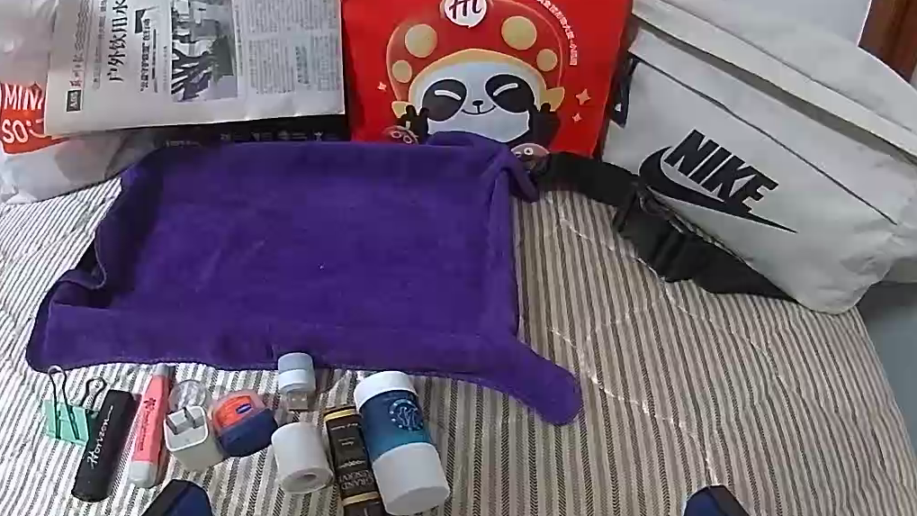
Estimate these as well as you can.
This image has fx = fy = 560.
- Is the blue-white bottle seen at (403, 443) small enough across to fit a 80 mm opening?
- Yes.
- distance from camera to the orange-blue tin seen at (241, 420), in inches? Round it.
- Around 12 in.
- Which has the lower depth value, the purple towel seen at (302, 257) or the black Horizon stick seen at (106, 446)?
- The black Horizon stick.
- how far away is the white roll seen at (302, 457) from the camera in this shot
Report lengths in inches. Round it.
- Around 11 in.
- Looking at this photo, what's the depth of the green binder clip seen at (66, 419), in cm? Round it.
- Around 31 cm.
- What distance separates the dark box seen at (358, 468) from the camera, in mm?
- Around 300 mm.
